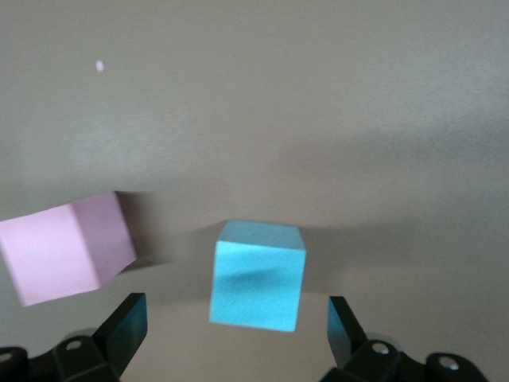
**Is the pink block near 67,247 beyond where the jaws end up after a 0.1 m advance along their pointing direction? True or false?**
false

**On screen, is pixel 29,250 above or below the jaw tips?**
In the photo, pixel 29,250 is above the jaw tips.

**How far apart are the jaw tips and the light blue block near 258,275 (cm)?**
It measures 4.4 cm.

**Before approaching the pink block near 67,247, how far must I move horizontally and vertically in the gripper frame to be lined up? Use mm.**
Move the gripper 121 mm left and 22 mm up.

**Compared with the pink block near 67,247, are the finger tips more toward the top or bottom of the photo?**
The finger tips are closer to the bottom edge than the pink block near 67,247.

